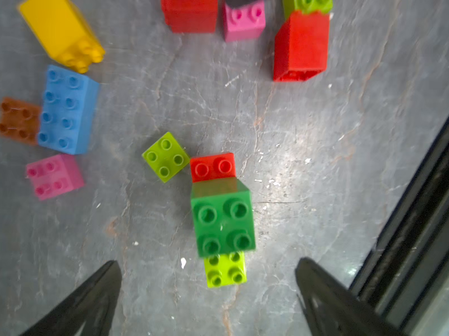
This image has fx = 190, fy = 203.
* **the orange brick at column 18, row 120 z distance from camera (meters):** 0.143
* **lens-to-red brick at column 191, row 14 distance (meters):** 0.145
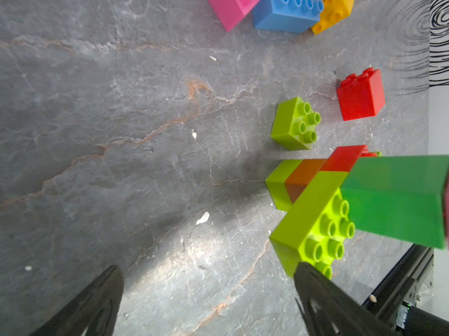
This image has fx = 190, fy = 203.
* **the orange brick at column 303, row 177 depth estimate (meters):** 0.149
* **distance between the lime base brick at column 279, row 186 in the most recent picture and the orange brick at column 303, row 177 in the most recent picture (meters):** 0.019
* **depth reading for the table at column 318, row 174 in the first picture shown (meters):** 0.208
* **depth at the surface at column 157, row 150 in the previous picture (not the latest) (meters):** 0.163
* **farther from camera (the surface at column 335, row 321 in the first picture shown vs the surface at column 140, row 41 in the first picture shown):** surface at column 140, row 41 in the first picture shown
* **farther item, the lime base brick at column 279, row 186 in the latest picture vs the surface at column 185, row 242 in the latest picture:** lime base brick at column 279, row 186 in the latest picture
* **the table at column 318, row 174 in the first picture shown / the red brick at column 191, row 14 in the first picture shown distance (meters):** 0.182
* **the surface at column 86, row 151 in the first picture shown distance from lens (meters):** 0.172
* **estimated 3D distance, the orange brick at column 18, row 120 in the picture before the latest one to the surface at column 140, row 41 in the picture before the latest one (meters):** 0.122
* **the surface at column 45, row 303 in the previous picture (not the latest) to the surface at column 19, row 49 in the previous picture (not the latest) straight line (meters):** 0.241
